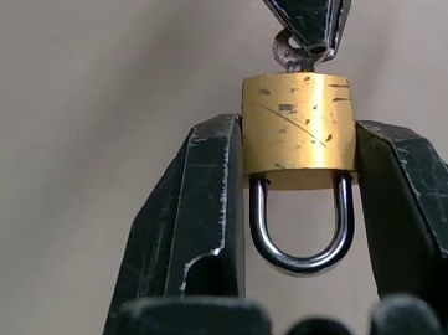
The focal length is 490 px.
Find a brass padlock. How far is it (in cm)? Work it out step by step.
Location: (299, 127)
Opposite edges: (299, 72), (299, 274)
Apparent size = 274 - 72 = 202 px
Real size ~ 3.9 cm
Depth = focal length * real size / apparent size = 490 * 3.9 / 202 = 9.5 cm
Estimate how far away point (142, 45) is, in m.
0.225
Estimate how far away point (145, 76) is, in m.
0.216
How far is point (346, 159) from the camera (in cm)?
9.5
